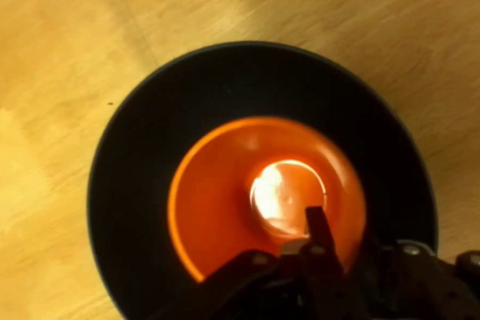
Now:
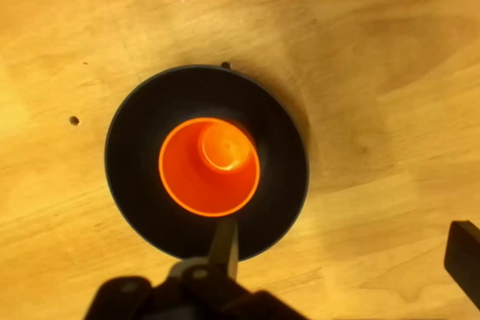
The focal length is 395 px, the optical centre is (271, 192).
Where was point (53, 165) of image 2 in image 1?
[79, 250]
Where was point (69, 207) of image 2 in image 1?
[103, 309]
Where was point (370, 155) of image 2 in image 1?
out of view
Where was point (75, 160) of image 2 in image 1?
hidden
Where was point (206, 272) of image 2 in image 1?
on the gripper
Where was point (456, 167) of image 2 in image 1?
out of view
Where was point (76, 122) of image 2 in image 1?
hidden
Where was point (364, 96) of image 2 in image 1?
out of view
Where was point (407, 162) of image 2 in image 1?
out of view
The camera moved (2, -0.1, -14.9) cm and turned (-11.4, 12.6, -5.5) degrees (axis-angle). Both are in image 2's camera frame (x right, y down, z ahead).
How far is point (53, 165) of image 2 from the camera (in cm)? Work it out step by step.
In image 1: (79, 250)
Lens distortion: small
Without the rotation = (79, 250) rotated by (11.4, -12.6, 5.5) degrees = (-44, 148)
Disparity in x = -44 - 53 = -97 px
Pixels from centre = -44 - 271 = -315 px
Depth = (focal length * move right - pixels from centre * move ahead) / disparity = (395 * 2 - (-315) * (-14.9)) / (-97) = (790 - 4693.5) / (-97) = -3903.5 / (-97) = 40.2 cm
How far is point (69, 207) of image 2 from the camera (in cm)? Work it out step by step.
In image 1: (103, 309)
Lens distortion: small
Without the rotation = (103, 309) rotated by (11.4, -12.6, 5.5) degrees = (-11, 214)
Disparity in x = -11 - 69 = -80 px
Pixels from centre = -11 - 271 = -282 px
Depth = (focal length * move right - pixels from centre * move ahead) / disparity = (395 * 2 - (-282) * (-14.9)) / (-80) = (790 - 4201.8) / (-80) = -3411.8 / (-80) = 42.6 cm
